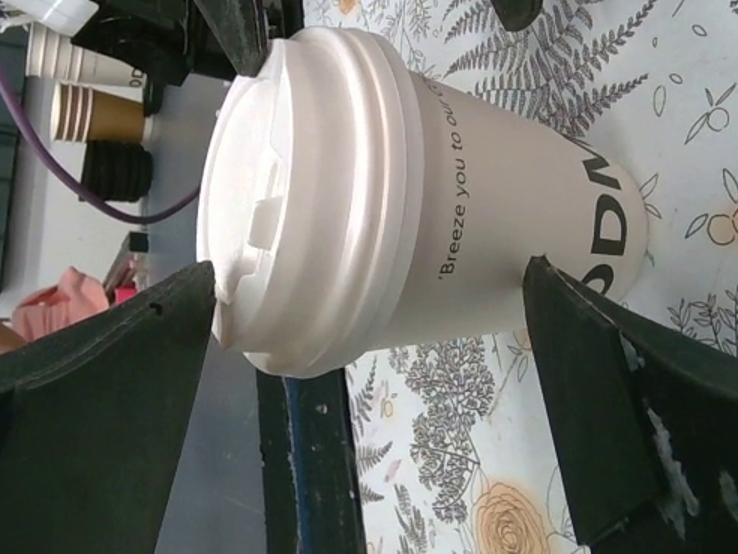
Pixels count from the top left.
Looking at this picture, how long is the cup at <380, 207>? close to 113 mm
